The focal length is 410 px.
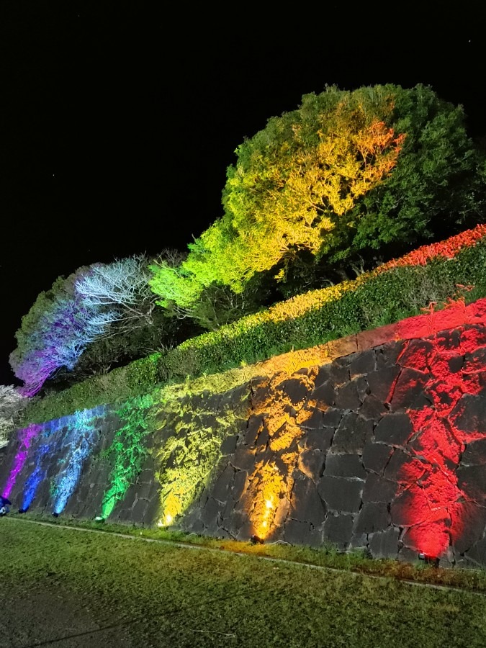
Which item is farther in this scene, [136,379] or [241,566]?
[136,379]

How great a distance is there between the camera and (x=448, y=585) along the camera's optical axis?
4070mm

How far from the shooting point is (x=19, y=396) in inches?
910

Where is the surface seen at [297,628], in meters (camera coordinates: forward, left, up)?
(3.63, -0.48, -2.69)

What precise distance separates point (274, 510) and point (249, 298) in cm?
919

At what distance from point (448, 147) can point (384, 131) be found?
174 cm

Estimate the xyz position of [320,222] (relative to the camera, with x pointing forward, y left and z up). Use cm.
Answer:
(1112, -208, 274)

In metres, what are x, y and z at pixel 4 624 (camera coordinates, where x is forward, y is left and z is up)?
(4.46, 2.58, -3.26)

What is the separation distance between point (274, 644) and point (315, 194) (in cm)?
972

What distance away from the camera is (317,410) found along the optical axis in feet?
23.1

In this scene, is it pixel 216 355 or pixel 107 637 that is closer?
pixel 107 637

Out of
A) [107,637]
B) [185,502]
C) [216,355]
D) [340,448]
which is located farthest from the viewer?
[216,355]

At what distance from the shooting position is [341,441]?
20.9 feet

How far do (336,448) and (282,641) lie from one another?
126 inches

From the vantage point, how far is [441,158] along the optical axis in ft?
33.0

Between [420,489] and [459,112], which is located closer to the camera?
[420,489]

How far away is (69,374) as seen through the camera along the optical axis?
22094mm

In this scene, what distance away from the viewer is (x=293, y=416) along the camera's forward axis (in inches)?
291

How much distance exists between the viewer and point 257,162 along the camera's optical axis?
1124cm

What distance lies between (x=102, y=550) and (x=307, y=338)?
18.3ft

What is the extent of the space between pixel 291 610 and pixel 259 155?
10.3m

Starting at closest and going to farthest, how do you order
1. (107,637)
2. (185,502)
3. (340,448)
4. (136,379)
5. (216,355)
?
(107,637) < (340,448) < (185,502) < (216,355) < (136,379)

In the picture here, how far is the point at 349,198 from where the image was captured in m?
10.6
